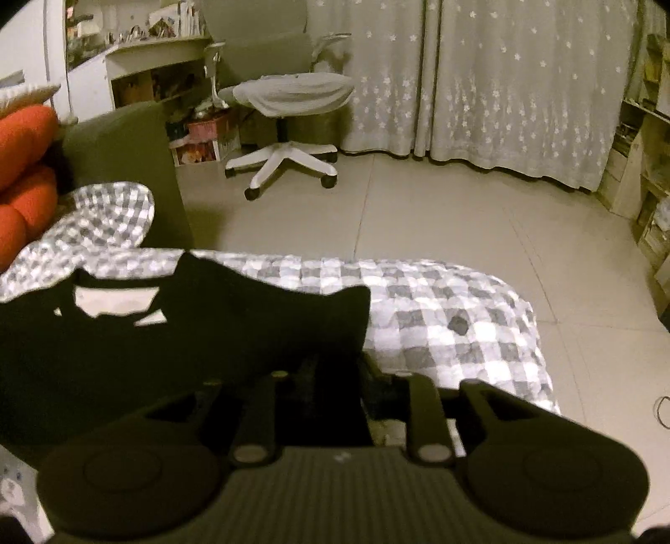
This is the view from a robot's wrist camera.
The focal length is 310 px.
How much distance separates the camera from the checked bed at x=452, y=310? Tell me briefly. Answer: Looking through the camera, the checked bed at x=452, y=310 is about 21.9 cm away.
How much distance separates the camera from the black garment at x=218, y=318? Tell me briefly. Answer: Looking through the camera, the black garment at x=218, y=318 is about 19.6 cm away.
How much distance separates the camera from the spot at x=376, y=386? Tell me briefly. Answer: Looking through the camera, the spot at x=376, y=386 is about 9.7 cm away.
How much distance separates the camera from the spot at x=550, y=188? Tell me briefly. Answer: Looking through the camera, the spot at x=550, y=188 is about 148.6 cm away.
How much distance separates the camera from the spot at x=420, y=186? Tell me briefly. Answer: Looking through the camera, the spot at x=420, y=186 is about 135.7 cm away.
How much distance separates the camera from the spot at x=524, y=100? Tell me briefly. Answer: Looking through the camera, the spot at x=524, y=100 is about 120.3 cm away.
